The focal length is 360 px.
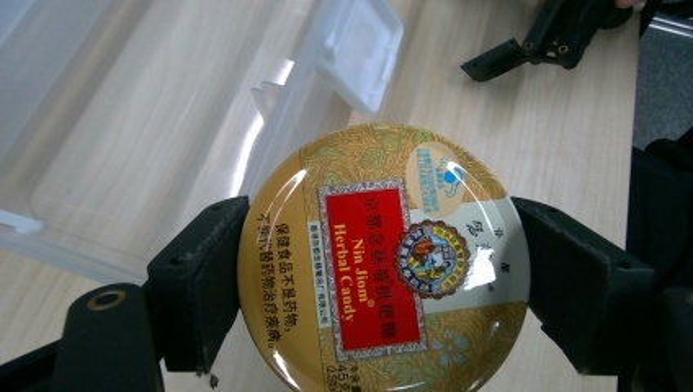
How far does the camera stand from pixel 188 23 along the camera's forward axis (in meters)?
0.29

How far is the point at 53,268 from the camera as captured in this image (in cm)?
23.1

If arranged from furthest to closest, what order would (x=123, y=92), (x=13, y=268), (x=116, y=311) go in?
1. (x=123, y=92)
2. (x=13, y=268)
3. (x=116, y=311)

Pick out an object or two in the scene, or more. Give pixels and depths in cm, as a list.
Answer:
- round gold tin (384,262): 8.1 cm

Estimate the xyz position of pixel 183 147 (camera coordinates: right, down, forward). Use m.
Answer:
(-0.119, -0.036, 0.259)

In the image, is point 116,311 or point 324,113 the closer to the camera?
point 116,311

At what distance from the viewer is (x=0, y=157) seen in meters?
0.25

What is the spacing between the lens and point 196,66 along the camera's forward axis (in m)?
0.28

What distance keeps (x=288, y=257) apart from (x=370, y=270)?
0.02 metres

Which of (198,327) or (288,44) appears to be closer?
(198,327)

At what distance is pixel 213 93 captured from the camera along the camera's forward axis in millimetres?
273

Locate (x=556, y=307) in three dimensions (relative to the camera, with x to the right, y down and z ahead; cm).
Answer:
(4.7, 2.5, 7.9)

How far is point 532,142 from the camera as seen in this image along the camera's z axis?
26.6 centimetres

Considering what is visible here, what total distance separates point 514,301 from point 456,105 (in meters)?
0.22

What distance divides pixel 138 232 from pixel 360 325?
216mm

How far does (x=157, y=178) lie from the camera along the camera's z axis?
251mm

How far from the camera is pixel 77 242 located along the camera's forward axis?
0.24 m

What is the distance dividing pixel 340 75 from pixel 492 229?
5.10 inches
